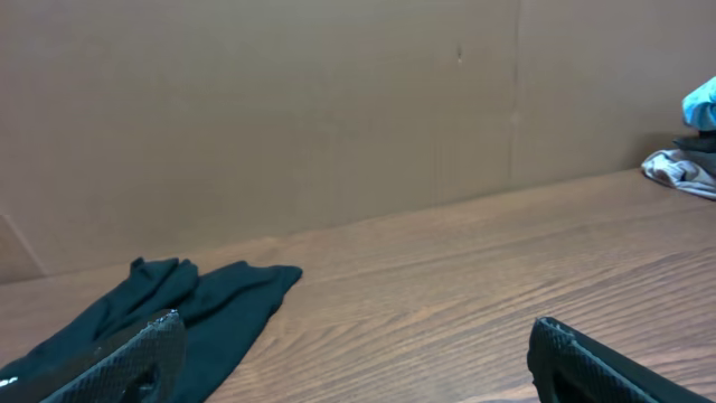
Camera view: the black garment at column 225, row 301 left or right of the gripper? Reply in plain English. Left, judging by the image.
If we only count the gripper's forward direction, how far is the black garment at column 225, row 301 from the fingertips? Reply in plain English. Around 27.9 centimeters to go.
